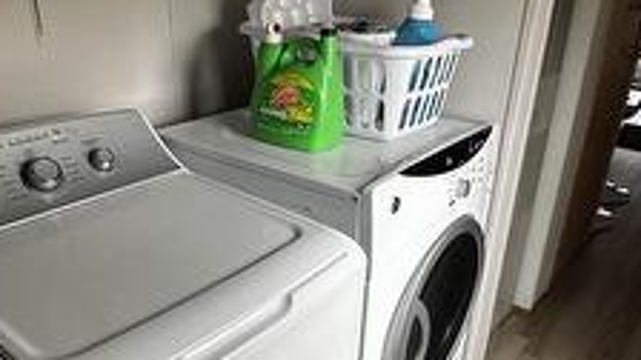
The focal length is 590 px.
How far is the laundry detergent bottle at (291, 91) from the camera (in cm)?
133.1
